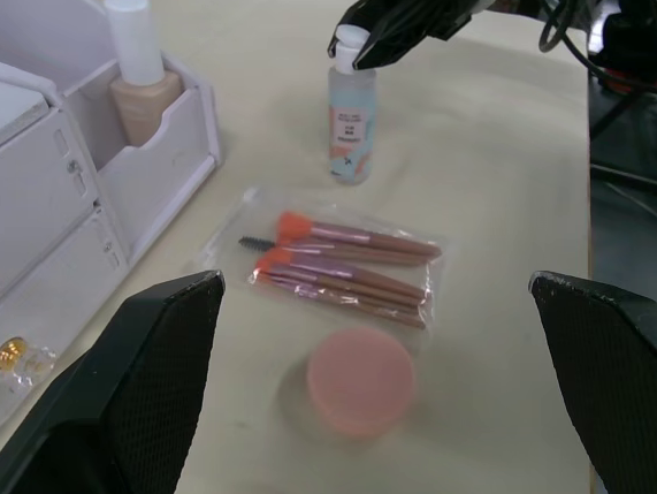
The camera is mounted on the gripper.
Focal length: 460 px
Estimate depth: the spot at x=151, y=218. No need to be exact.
0.28 metres.
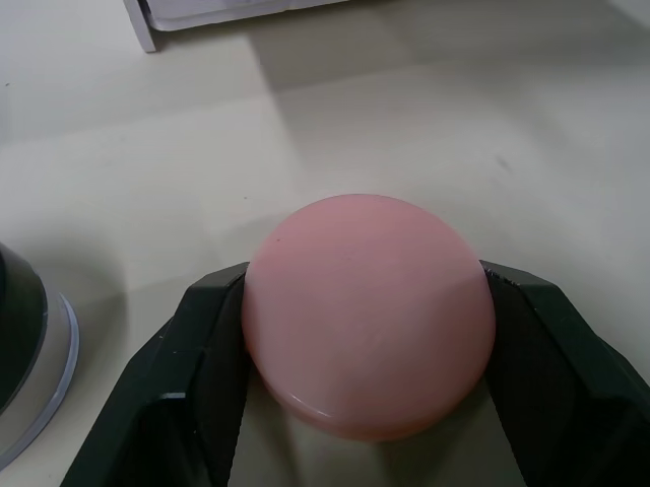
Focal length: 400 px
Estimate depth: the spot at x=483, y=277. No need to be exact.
0.09 metres.
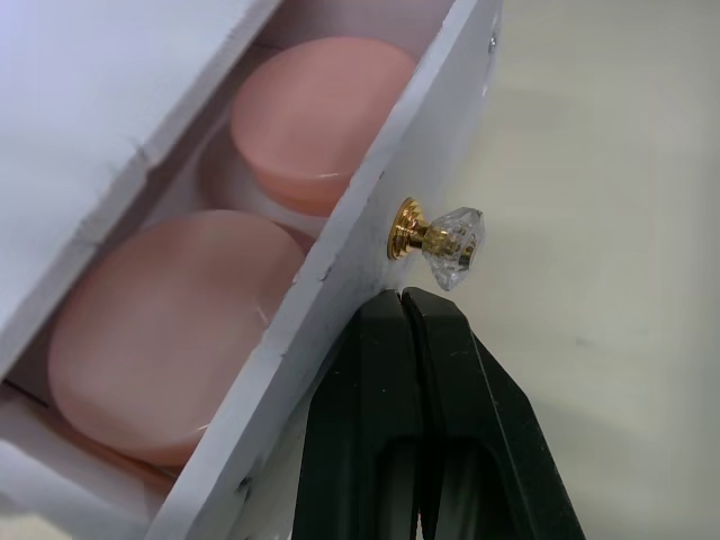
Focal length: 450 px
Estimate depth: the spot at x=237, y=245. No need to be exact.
0.09 metres.
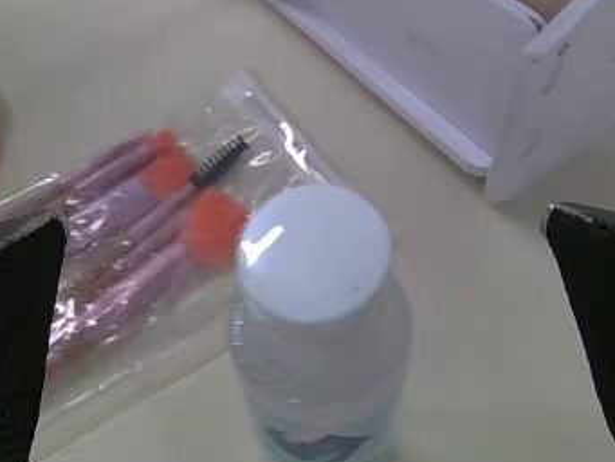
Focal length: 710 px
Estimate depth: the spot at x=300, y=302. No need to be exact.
0.10 metres.
